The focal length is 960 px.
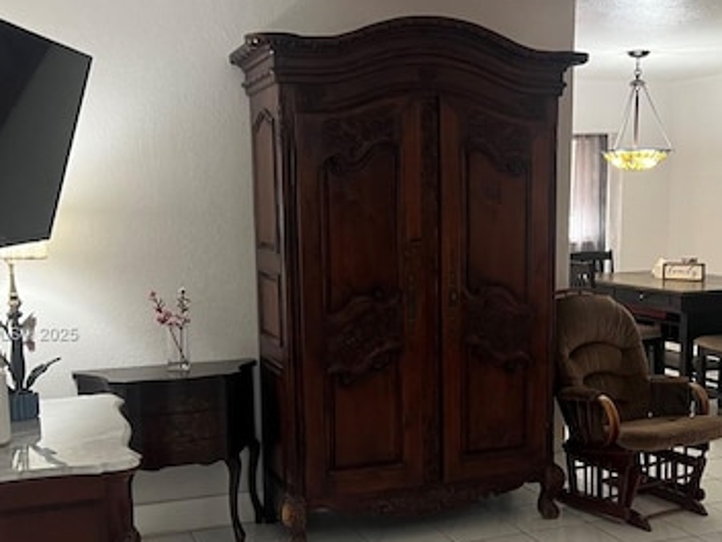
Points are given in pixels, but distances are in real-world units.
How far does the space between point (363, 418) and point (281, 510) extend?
0.54 metres

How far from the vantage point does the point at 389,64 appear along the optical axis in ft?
12.2

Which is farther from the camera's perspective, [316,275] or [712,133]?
[712,133]

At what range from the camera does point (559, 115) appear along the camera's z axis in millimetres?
4439

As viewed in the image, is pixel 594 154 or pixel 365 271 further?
pixel 594 154

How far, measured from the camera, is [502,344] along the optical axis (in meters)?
3.99

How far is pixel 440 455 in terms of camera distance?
3.91 m

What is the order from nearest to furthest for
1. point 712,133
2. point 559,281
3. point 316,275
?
point 316,275 → point 559,281 → point 712,133

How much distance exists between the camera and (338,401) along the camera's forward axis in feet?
12.4

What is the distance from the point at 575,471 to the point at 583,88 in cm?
417

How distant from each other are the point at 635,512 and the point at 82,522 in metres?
2.50

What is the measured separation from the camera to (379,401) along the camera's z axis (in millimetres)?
3837

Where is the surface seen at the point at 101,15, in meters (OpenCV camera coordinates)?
(-1.00, -0.99, 3.95)

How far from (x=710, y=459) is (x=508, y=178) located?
223 cm

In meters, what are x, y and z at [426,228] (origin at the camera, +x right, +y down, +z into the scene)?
(0.26, -0.17, 3.82)

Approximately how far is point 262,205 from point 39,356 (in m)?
1.06

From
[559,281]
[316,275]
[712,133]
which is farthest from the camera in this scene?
[712,133]

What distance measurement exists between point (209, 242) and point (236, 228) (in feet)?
0.42

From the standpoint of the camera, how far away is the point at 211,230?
4.14m

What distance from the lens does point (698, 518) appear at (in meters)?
4.07

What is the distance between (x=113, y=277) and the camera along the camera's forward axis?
158 inches

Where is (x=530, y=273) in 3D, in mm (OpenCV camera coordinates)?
(725, 8, 4034)

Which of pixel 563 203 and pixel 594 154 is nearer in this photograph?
pixel 563 203
